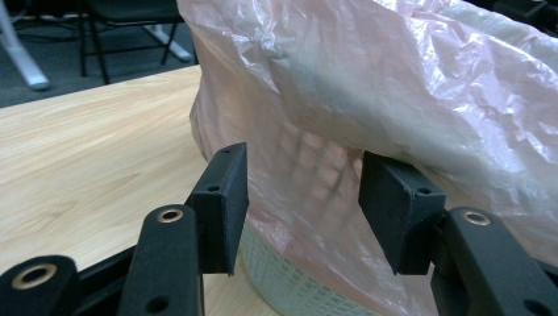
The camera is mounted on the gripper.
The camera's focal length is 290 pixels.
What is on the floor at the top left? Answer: It looks like a chair with dark legs, next to a pale furniture leg.
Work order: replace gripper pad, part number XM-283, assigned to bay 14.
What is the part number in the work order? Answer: The part number is XM-283.
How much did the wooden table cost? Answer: I can't tell the table's price from the photo.
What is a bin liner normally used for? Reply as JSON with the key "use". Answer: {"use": "lining a bin to hold rubbish"}
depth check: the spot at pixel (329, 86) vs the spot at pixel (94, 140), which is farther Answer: The spot at pixel (94, 140)
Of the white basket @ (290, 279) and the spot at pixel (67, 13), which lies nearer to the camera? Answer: The white basket @ (290, 279)
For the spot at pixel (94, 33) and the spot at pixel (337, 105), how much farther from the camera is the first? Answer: 96.9 centimetres
